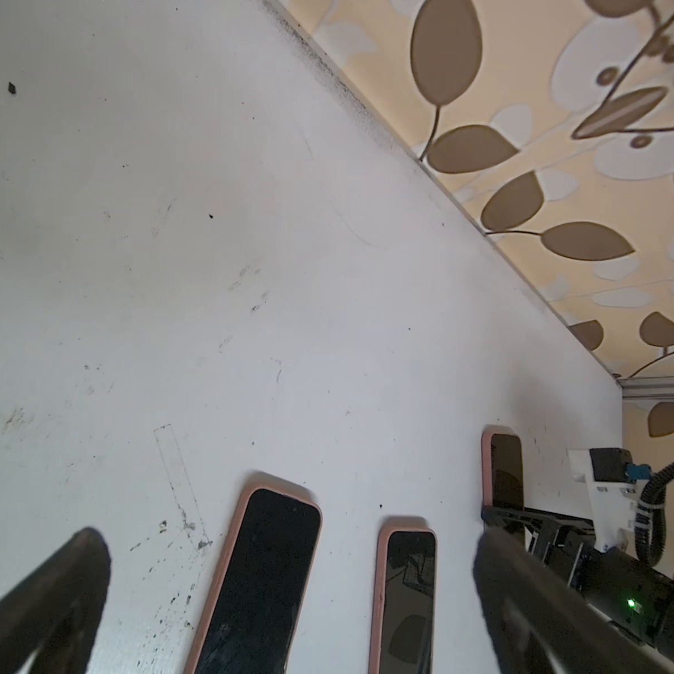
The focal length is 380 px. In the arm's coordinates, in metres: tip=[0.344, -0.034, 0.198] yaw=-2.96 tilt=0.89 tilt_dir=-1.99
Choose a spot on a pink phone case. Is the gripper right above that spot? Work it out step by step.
Pink phone case: at (262, 481)
Where the gripper would land: (122, 481)
Offset right in the picture ≈ 0.102 m
Offset up in the picture ≈ -0.006 m
Picture right, in the arm's axes = (cos(yaw), sin(yaw)) = (cos(-2.96), sin(-2.96)) = (-0.984, -0.181)
Picture up, in the arm's axes = (-sin(yaw), cos(yaw)) = (0.181, -0.984)
Move = offset right × picture right + offset up × picture up = 0.102 × (-0.984, -0.181) + (-0.006) × (0.181, -0.984) = (-0.101, -0.013) m
New position = tip + move = (0.344, -0.034) + (-0.101, -0.013) = (0.243, -0.047) m
Length of the move = √((-0.101)² + (-0.013)²) = 0.102 m
Lined up (within 0.02 m)? 0.102 ≥ 0.02, so no
